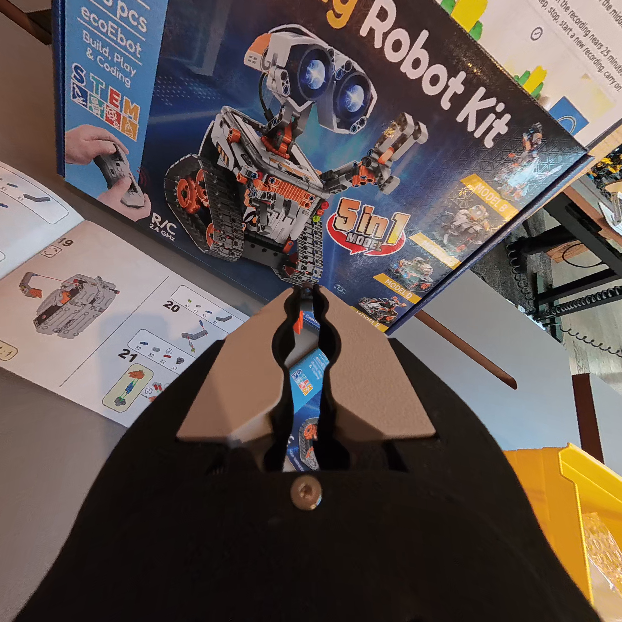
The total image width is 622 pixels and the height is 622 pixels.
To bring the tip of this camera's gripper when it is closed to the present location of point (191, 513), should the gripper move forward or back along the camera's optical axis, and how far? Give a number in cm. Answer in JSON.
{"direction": "back", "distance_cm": 10.6}

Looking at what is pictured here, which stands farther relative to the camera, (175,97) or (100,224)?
(100,224)

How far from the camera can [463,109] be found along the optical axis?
6.04 inches

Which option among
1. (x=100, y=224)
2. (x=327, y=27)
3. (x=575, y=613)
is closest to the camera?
(x=575, y=613)

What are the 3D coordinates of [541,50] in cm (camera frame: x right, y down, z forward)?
(16.3, -18.4, 18.5)

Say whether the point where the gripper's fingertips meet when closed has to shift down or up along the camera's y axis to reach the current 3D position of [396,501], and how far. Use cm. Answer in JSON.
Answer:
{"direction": "down", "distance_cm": 4.9}

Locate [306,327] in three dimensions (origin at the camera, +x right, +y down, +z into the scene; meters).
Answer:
(-0.005, 0.019, 0.292)

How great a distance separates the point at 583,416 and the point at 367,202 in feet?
2.120

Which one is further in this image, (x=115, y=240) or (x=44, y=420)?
(x=115, y=240)

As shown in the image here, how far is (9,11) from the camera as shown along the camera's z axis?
286 mm

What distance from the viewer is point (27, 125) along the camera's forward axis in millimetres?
243

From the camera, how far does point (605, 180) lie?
1.398 m

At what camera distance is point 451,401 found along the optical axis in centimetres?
7.2

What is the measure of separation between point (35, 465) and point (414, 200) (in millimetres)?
308

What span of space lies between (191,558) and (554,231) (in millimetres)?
2518

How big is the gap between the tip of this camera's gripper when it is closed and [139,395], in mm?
163

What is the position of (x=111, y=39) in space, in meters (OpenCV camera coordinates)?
(-0.123, -0.167, 0.161)

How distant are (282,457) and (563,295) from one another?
7.950 feet

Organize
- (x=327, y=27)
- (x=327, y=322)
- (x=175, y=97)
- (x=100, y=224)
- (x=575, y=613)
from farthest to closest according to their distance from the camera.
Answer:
(x=100, y=224) → (x=175, y=97) → (x=327, y=27) → (x=327, y=322) → (x=575, y=613)

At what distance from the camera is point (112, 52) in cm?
16.4

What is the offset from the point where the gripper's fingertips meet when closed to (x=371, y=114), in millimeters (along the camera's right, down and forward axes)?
(39, -108, 8)

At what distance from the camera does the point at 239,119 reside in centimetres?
17.4

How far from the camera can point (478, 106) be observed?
0.498ft

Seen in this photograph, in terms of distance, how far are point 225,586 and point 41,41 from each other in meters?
0.524

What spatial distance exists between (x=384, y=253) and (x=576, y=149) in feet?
0.409

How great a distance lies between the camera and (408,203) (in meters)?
0.186

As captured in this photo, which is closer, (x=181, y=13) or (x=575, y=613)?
(x=575, y=613)
